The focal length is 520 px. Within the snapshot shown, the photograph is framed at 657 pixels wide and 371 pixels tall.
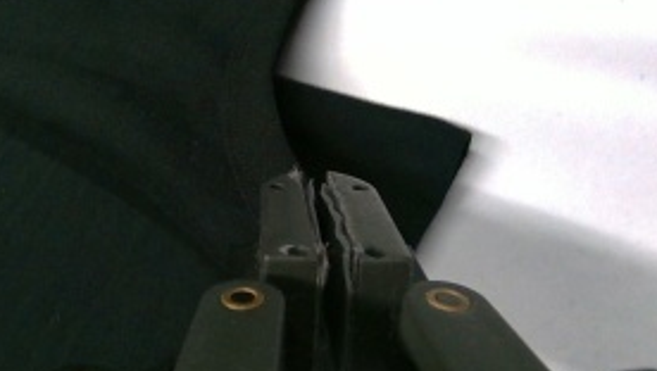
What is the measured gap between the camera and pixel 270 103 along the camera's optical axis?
0.17 metres

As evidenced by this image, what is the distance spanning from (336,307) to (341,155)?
0.254 feet

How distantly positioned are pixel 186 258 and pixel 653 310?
124mm

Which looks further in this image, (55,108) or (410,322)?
(55,108)

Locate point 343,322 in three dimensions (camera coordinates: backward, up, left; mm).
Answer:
(-79, -21, -2)

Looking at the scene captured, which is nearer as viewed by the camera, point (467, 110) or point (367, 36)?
point (467, 110)

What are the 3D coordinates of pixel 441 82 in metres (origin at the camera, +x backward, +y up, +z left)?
(-0.156, 0.030, -0.032)

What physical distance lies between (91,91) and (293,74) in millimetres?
98

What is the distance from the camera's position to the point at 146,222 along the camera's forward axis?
0.593 feet

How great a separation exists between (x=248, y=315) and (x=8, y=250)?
19.7 cm

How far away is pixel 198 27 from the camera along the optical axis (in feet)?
0.67

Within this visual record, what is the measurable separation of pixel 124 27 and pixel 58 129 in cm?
5.7

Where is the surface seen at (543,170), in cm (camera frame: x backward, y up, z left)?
(-13.5, 0.4, -5.2)

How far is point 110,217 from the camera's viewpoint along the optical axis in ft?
0.62

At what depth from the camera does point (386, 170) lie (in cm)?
14.2

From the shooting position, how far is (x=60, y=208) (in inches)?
8.14

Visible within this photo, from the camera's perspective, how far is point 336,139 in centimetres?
15.9

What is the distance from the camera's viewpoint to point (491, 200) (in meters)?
0.14

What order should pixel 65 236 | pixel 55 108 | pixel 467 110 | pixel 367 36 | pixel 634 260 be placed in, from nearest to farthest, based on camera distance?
1. pixel 634 260
2. pixel 467 110
3. pixel 367 36
4. pixel 65 236
5. pixel 55 108

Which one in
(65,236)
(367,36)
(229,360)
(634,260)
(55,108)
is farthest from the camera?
(55,108)

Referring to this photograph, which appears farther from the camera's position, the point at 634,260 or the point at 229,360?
the point at 634,260

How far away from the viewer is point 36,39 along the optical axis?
260mm

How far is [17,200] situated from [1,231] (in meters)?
0.02
